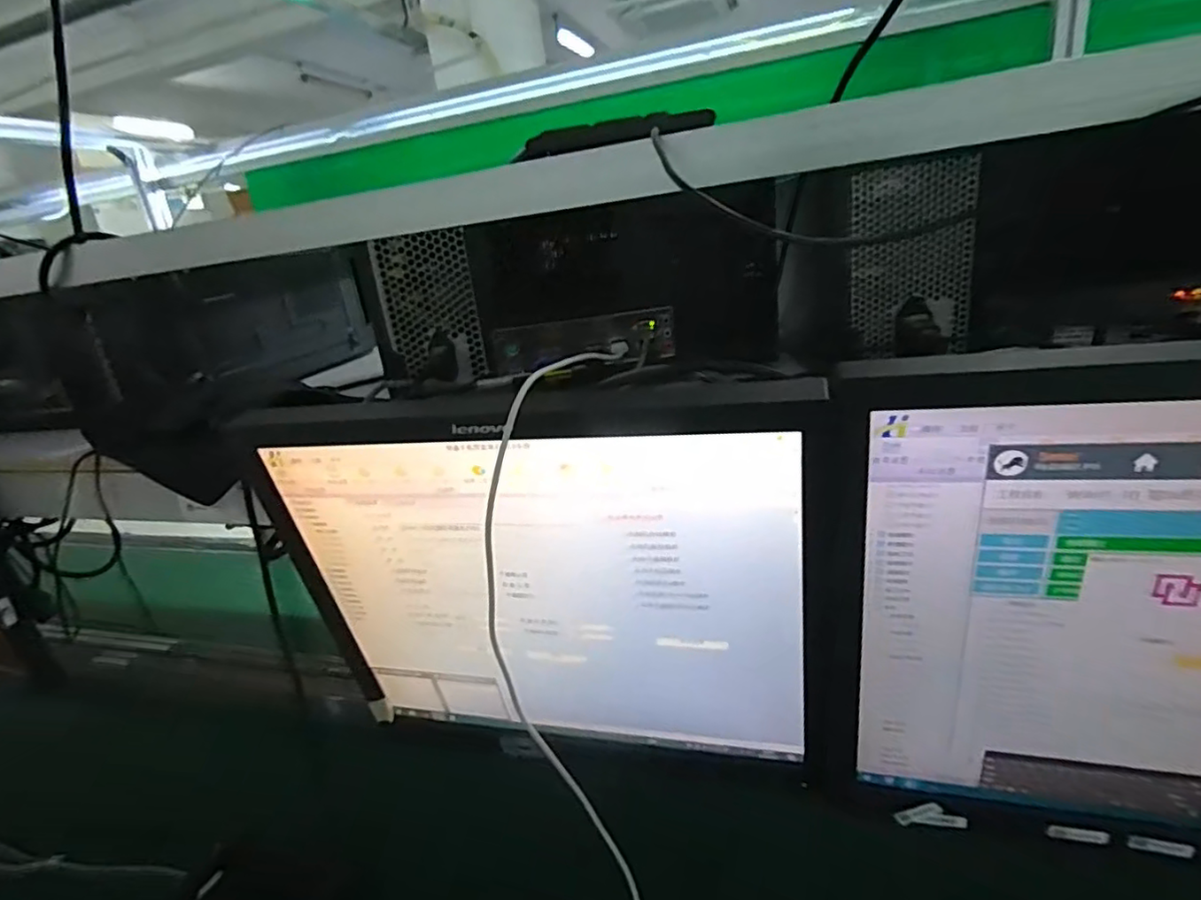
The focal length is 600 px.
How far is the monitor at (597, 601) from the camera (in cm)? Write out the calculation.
Endpoints: (228, 439), (827, 439)
Physical span ≈ 39.8 cm
Span in pixels = 827 - 228 = 599 px
Depth = focal length × physical span / span in pixels = 600 × 39.8 / 599 = 39.9 cm
